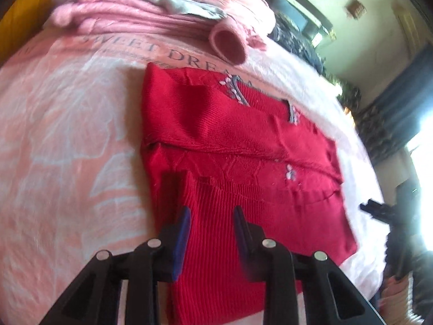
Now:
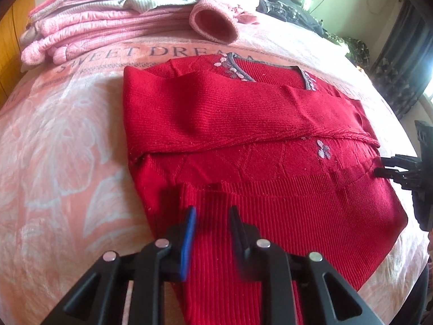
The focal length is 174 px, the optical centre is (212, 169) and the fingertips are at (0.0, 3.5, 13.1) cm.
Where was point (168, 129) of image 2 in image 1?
[177, 127]
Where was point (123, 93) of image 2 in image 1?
[143, 85]
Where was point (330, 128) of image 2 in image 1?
[301, 157]
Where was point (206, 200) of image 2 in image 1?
[197, 188]
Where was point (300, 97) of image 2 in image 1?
[282, 127]
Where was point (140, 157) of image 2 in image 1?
[152, 143]
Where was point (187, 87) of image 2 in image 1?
[196, 96]
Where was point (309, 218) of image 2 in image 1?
[271, 220]
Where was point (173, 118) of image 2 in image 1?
[181, 119]
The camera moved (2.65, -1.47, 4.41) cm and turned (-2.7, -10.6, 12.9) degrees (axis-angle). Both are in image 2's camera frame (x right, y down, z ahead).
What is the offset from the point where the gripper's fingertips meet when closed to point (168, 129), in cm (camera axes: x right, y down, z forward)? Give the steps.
Match in image 1: (177, 127)
Lens distortion: small
With the camera's turn undone = (177, 127) rotated by (2.7, 10.6, -12.9) degrees = (200, 125)
Disparity in x = 200 − 168 = 32 px
Pixels from centre = 200 − 212 = -12 px
Depth = (focal length × move right − pixels from centre × move ahead) ÷ disparity = (174 × 2.65 − (-12) × 4.41) ÷ 32 = (461.1 − (-52.92)) ÷ 32 = 514.02 ÷ 32 = 16.1 cm
Right of the camera ≈ -4.3 cm
Down from the camera ≈ -3.9 cm
From the fingertips = (right, down, depth) − fingertips = (-4.3, -3.9, 16.1) − (0.0, 3.5, 13.1) = (-4.3, -7.4, 3.0) cm
Between the fingers? no
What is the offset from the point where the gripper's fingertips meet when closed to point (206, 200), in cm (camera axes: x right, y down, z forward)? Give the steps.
Match in image 1: (197, 188)
Lens distortion: small
With the camera's turn undone = (197, 188) rotated by (2.7, 10.6, -12.9) degrees = (233, 179)
Disparity in x = 233 − 206 = 27 px
Pixels from centre = 233 − 212 = 21 px
Depth = (focal length × move right − pixels from centre × move ahead) ÷ disparity = (174 × 2.65 − 21 × 4.41) ÷ 27 = (461.1 − 92.61) ÷ 27 = 368.49 ÷ 27 = 13.6 cm
Right of the camera = (x − centre x) × depth ÷ focal length = (206 − 212) × 13.6 ÷ 174 = -0.5 cm
Down from the camera = (y − centre y) × depth ÷ focal length = (200 − 169) × 13.6 ÷ 174 = 2.4 cm
From the fingertips = (right, down, depth) − fingertips = (-0.5, 2.4, 13.6) − (0.0, 3.5, 13.1) = (-0.5, -1.1, 0.5) cm
Between the fingers? maybe
